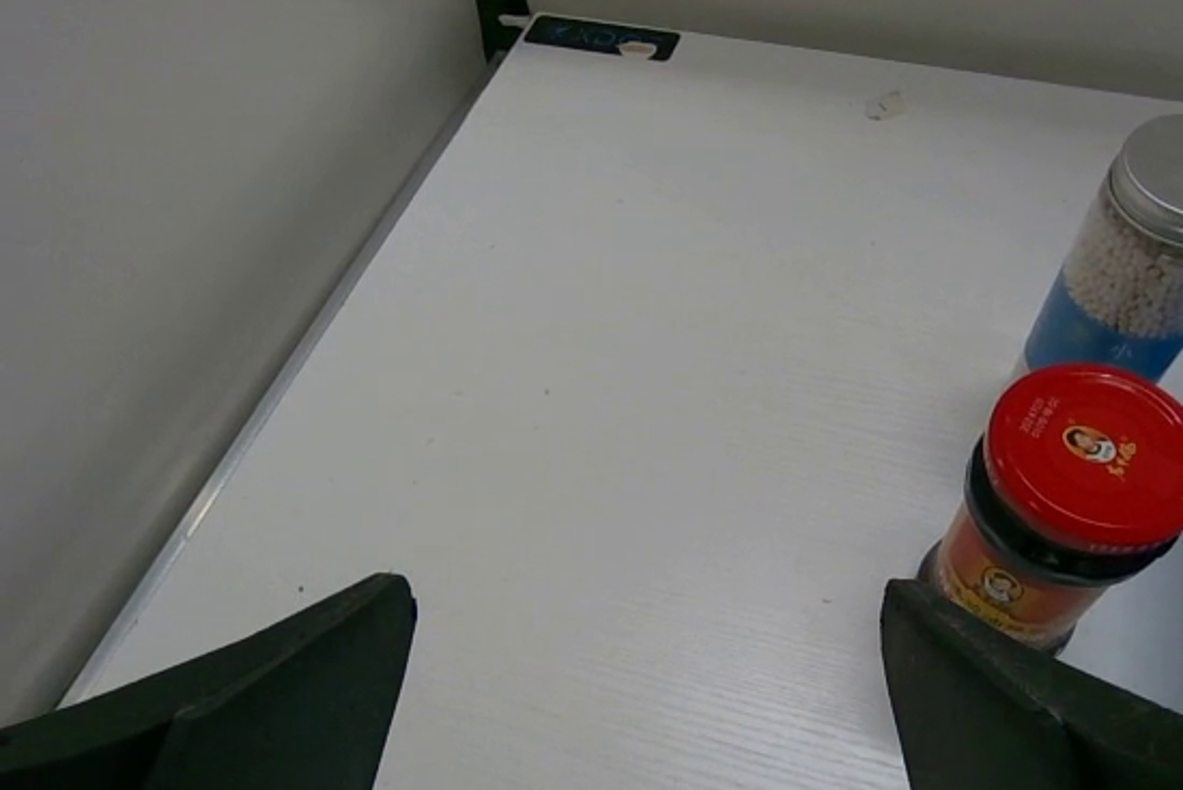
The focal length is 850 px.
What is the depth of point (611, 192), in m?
0.520
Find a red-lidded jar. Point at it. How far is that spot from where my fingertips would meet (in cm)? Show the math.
Where the fingertips would meet: pixel (641, 596), depth: about 14.9 cm
Red-lidded jar: pixel (1091, 470), depth: about 25.1 cm
Forward = object depth - fingertip depth = 25.1 - 14.9 = 10.2 cm
Right of the fingertips: about 13.1 cm
Down from the fingertips: about -2.6 cm
Straight-line distance = sqrt(forward^2 + right^2 + down^2) = sqrt(10.2^2 + 13.1^2 + (-2.6)^2) = 16.8 cm
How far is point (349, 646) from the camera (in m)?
0.124
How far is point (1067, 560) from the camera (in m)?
0.257
